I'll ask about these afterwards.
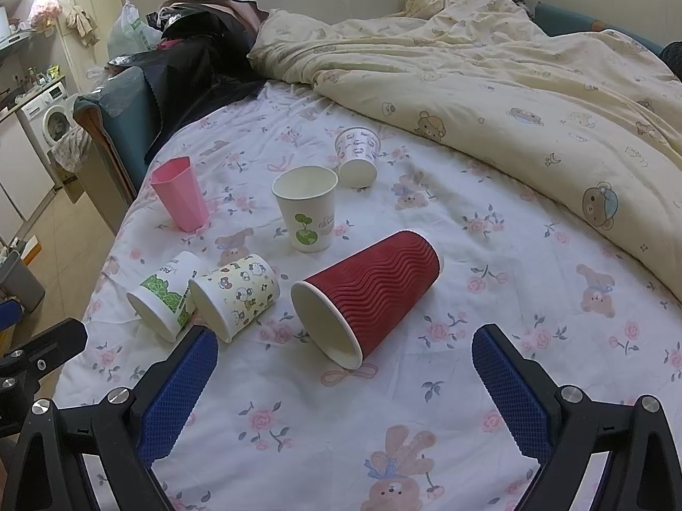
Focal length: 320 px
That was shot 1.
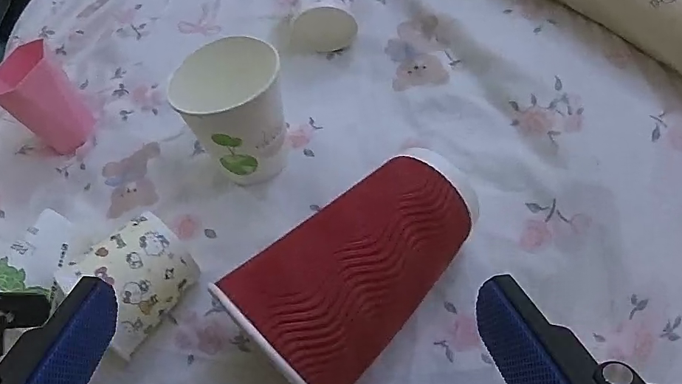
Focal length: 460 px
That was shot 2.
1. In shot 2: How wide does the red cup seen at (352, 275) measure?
6.7 cm
